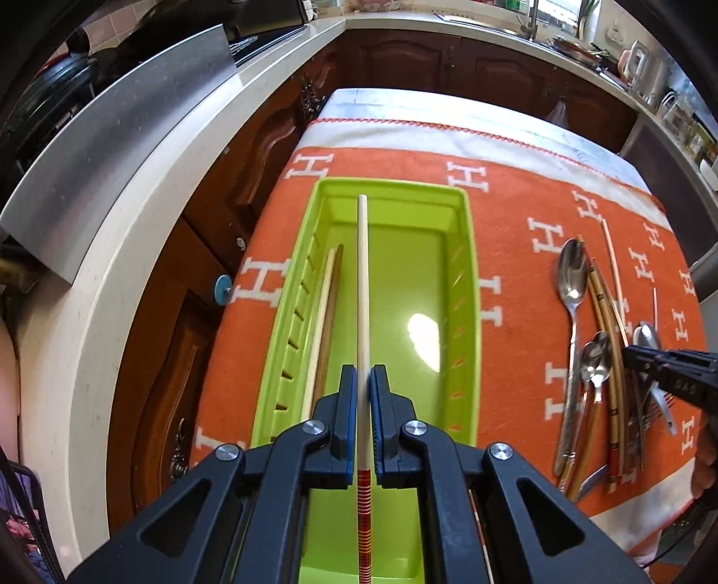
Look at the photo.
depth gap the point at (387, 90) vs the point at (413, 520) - 24 centimetres.
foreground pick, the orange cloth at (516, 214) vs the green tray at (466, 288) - The green tray.
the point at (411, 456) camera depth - 7 centimetres.
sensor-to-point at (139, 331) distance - 17 centimetres.
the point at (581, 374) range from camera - 17 centimetres.
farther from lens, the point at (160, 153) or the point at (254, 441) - The point at (160, 153).
